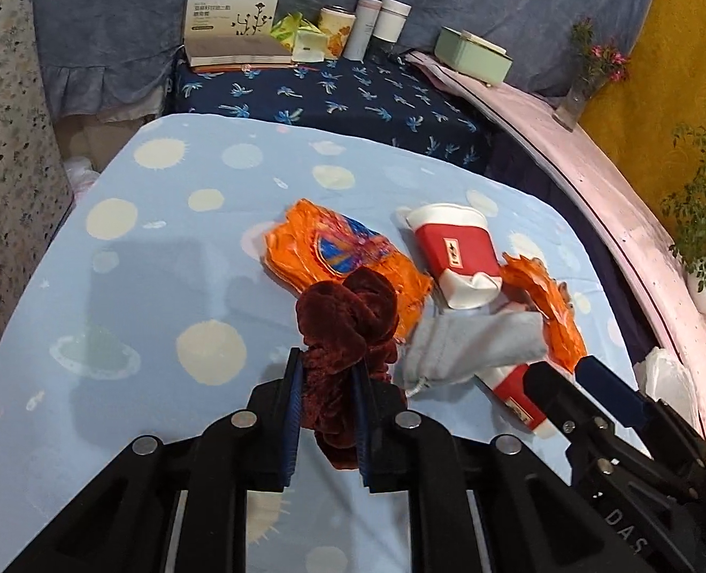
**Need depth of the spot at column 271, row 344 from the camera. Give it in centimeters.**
21.2cm

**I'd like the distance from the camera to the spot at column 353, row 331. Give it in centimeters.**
11.2cm

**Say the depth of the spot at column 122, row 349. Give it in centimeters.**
17.5cm

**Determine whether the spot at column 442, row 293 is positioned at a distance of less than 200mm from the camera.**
No

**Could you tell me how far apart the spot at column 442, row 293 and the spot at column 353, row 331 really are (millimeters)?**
173mm

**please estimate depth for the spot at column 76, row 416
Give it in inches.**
5.4in

